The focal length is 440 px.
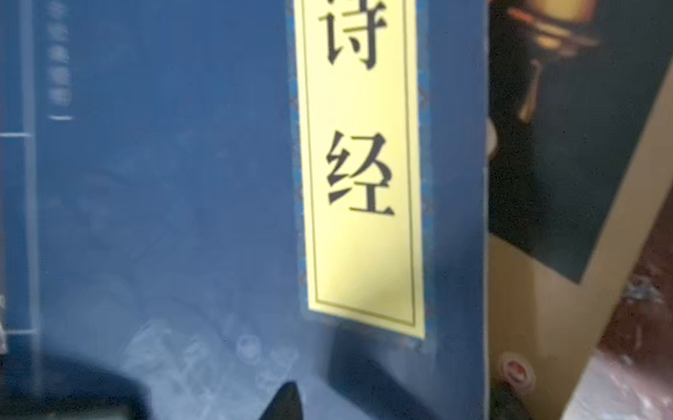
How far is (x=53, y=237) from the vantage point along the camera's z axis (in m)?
0.152

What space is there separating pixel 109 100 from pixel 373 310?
9.6 centimetres

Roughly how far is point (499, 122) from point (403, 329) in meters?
0.045

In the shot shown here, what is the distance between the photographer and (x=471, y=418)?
0.088 metres

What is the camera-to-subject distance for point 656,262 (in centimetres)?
9.3

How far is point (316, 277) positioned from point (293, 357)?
22 millimetres

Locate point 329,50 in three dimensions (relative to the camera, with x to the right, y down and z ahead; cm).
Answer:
(-0.1, -3.3, 9.4)

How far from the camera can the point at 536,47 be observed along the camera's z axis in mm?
79

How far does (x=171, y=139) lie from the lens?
0.126 metres

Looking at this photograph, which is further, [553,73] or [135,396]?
[135,396]

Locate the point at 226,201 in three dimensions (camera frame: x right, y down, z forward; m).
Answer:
(-0.028, -0.003, 0.120)

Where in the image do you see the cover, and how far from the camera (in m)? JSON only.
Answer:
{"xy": [180, 108], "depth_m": 0.123}

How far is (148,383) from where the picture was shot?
14.6 centimetres

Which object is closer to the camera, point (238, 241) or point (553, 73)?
point (553, 73)

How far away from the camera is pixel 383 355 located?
0.099 meters

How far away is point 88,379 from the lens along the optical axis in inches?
6.02

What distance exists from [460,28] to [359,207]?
0.040 m
